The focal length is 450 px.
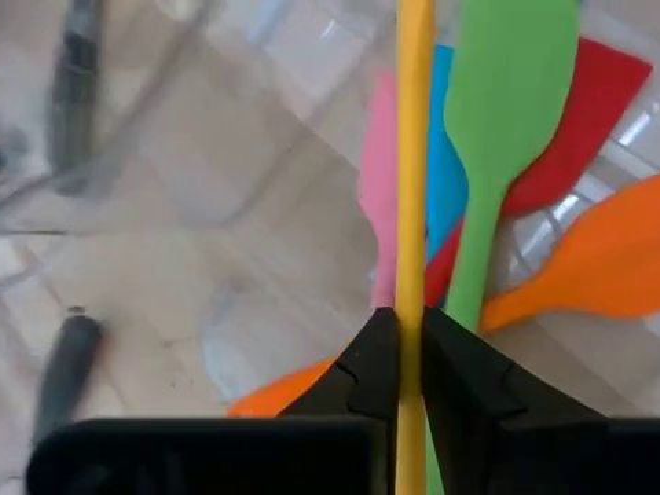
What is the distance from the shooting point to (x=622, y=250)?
0.421 feet

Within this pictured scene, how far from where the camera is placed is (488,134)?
0.137 meters

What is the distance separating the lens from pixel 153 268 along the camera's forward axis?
25.7 cm

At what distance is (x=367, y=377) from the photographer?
0.068 metres

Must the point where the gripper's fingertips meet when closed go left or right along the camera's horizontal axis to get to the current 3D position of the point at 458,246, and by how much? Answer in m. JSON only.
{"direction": "right", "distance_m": 0.024}

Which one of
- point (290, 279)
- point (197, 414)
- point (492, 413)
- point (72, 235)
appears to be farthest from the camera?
point (72, 235)

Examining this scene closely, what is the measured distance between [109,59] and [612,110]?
0.925 ft

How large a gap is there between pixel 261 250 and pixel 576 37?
0.510 feet

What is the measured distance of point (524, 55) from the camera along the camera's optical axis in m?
0.132

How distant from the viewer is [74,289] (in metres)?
0.295

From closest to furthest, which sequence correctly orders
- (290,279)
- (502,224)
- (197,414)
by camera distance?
(502,224) < (290,279) < (197,414)

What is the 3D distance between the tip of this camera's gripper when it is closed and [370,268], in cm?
7.9

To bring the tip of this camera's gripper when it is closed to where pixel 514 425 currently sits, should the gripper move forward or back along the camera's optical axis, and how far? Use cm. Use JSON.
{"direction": "back", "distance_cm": 5.6}

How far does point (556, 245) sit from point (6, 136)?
0.386 meters

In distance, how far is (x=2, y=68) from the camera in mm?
349

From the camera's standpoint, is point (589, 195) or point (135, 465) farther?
point (589, 195)

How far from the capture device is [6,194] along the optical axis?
342 millimetres

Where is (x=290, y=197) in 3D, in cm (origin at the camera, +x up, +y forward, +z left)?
(2.4, 20.9, 1.8)

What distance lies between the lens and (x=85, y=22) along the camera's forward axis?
0.936 feet

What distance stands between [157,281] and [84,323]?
5.7cm

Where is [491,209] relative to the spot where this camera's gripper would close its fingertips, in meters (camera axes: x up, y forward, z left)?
(0.031, 0.030, -0.033)

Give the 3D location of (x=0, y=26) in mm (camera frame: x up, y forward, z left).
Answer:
(169, 351, 251)

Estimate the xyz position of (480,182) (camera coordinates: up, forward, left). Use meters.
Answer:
(0.021, 0.138, -0.049)

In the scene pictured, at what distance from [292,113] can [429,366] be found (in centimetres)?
15.7

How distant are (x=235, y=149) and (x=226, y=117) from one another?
1.9cm

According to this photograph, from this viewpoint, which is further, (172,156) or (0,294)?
(0,294)

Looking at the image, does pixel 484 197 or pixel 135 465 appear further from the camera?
pixel 484 197
